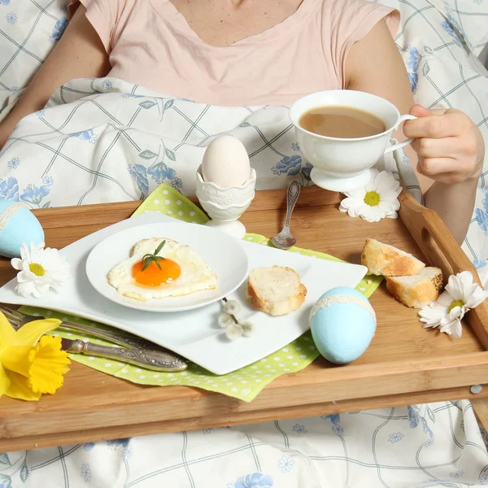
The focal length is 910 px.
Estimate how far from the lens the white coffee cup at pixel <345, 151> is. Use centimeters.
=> The depth is 78.5 centimeters.
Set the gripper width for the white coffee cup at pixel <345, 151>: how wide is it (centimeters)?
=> Looks like 9.3 centimeters.
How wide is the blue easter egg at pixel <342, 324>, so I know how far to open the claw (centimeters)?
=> Best guess: 4.9 centimeters.
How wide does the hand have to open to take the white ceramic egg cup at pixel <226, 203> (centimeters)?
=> I'd say 5.8 centimeters.
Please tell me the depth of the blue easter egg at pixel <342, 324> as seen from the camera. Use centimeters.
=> The camera is 67.6 centimeters from the blue easter egg at pixel <342, 324>.
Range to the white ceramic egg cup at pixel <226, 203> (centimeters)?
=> Looks like 79.7 centimeters.
